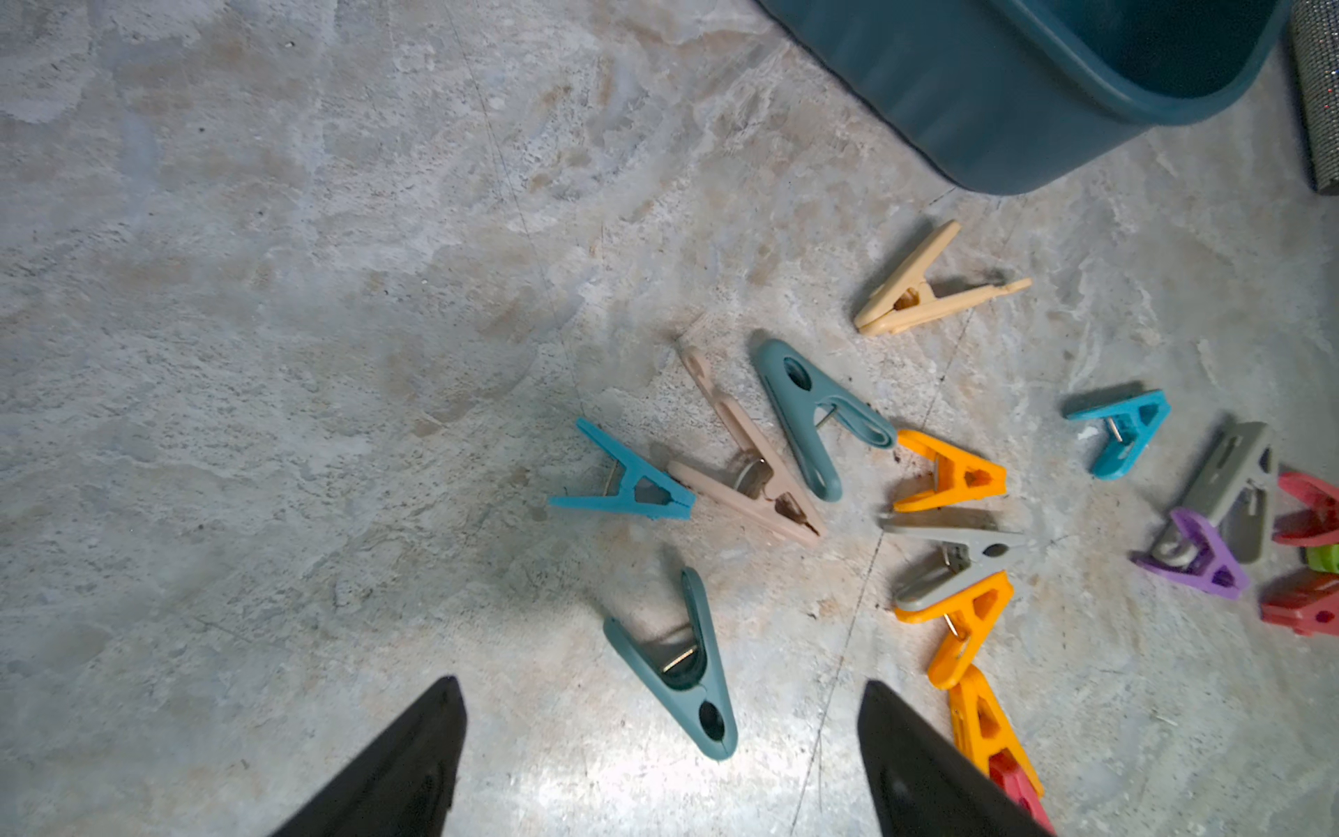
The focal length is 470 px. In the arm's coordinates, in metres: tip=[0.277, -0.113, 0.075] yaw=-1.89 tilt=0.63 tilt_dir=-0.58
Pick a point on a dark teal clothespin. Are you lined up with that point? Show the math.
Dark teal clothespin: at (680, 665)
Spot straight below the gripper: (626, 611)
Error right in the picture ~ 0.018 m
Error up in the picture ~ -0.016 m
Picture right, in the arm's axes = (cos(yaw), sin(yaw)) = (cos(-1.89), sin(-1.89)) = (-0.314, -0.949)
Picture up, in the arm's axes = (-sin(yaw), cos(yaw)) = (0.949, -0.314)
Move = error right * picture right + error up * picture up = 0.018 * (-0.314, -0.949) + (-0.016) * (0.949, -0.314) = (-0.021, -0.012) m
Goal = tip + move = (0.277, -0.113) + (-0.021, -0.012) = (0.256, -0.125) m
Length of the move = sqrt((-0.021)**2 + (-0.012)**2) = 0.024 m
Lined up (within 0.02 m)? 0.024 >= 0.02, so no
